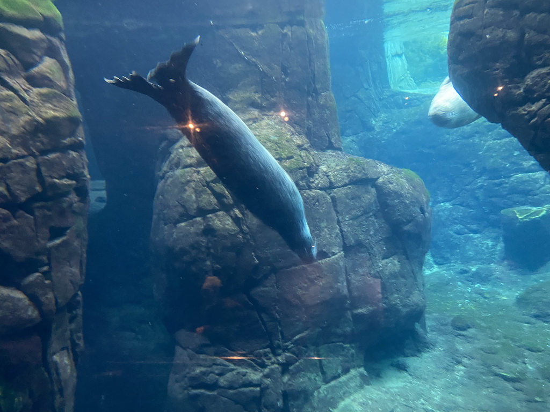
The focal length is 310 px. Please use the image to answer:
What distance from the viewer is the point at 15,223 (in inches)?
161

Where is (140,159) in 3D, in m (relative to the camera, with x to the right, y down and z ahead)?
(-3.71, -1.29, 8.49)

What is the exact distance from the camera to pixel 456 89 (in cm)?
676

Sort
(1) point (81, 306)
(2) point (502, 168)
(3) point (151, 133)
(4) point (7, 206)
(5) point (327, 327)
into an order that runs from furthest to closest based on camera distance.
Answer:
(2) point (502, 168)
(3) point (151, 133)
(5) point (327, 327)
(1) point (81, 306)
(4) point (7, 206)

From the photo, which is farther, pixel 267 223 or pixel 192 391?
pixel 192 391

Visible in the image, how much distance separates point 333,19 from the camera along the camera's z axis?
21922mm

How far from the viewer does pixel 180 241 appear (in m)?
6.16

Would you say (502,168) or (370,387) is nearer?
(370,387)

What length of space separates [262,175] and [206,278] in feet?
12.8

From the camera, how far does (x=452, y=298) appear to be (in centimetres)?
1155

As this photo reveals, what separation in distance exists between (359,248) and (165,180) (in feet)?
16.6

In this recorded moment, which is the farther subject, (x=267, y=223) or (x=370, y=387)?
(x=370, y=387)

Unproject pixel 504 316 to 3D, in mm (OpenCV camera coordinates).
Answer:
(7147, 3436, 9555)

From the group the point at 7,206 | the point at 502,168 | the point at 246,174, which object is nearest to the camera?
the point at 246,174

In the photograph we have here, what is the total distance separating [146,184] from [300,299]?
5382 mm

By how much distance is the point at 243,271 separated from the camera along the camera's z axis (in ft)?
20.0

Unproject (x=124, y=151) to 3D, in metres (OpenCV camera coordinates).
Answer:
(-4.15, -1.50, 8.46)

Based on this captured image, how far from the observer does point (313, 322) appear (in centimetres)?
654

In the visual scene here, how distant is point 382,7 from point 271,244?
945 inches

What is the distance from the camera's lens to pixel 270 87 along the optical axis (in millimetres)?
8562

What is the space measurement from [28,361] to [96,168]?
11.8 m

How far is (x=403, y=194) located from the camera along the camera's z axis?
342 inches

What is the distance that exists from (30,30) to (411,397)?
382 inches
